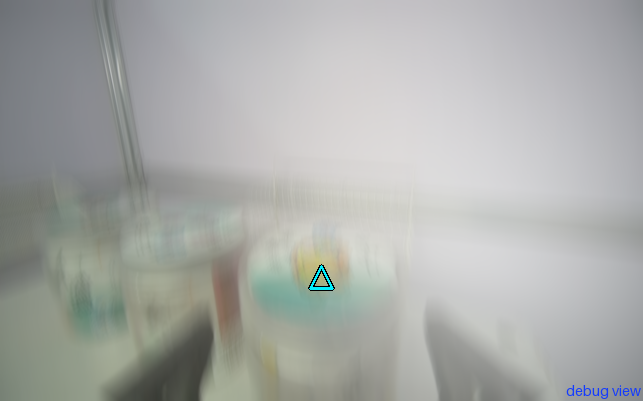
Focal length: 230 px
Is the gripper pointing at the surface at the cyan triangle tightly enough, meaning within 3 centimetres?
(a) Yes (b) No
a
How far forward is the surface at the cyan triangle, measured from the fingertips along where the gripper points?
1.4 centimetres.
